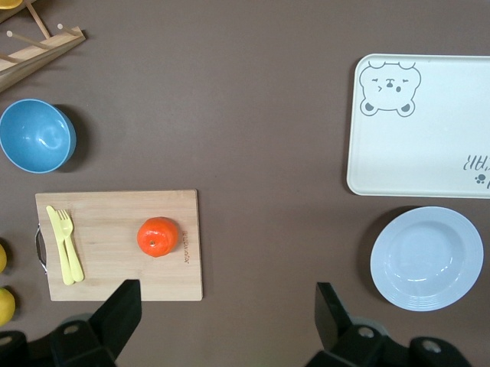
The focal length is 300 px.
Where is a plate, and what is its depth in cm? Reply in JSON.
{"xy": [426, 258], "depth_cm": 60.7}
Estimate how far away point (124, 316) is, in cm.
13.2
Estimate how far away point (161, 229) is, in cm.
55.1
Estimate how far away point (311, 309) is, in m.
0.638
